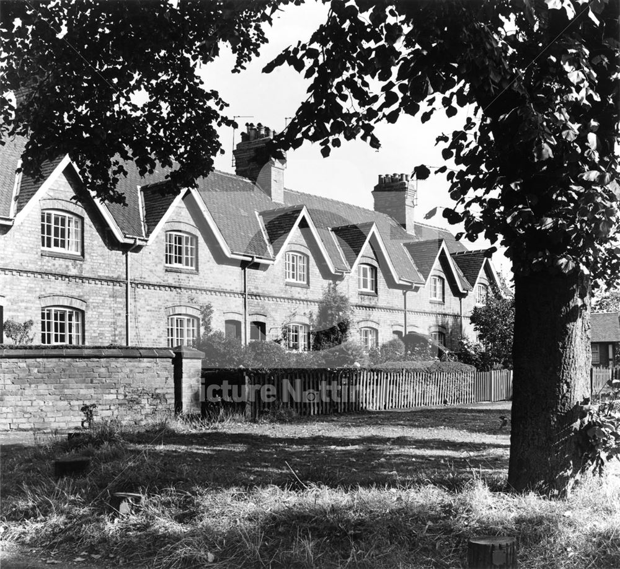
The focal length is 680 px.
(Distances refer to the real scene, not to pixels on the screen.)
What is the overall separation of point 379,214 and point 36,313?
23.2 m

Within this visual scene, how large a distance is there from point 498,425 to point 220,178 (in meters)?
18.1

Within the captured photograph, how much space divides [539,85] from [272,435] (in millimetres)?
8919

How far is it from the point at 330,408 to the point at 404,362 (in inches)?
331

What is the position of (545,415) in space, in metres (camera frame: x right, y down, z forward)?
(2.48, 1.38, 7.14)

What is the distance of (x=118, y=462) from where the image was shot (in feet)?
28.7

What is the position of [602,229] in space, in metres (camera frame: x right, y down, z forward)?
(2.76, -0.52, 6.38)

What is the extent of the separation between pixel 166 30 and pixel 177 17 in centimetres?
32

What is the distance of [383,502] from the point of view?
6387mm

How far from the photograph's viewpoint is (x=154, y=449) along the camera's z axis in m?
10.5

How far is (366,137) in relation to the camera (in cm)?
863

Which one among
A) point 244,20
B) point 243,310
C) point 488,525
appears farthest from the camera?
point 243,310

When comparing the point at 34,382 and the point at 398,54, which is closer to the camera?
the point at 398,54

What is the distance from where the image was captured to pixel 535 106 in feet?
21.6

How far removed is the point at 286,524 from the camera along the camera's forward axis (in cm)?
610

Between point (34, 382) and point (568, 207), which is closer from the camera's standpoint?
point (568, 207)

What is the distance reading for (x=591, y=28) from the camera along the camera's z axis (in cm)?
700

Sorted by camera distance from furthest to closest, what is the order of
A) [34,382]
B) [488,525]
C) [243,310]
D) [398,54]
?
[243,310]
[34,382]
[398,54]
[488,525]

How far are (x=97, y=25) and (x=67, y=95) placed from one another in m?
1.20

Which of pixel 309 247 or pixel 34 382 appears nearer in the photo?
pixel 34 382

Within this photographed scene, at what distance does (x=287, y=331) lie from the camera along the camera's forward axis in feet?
94.3

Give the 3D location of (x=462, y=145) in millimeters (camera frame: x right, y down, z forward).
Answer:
(1722, -1567, 7645)

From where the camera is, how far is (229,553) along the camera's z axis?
570 centimetres
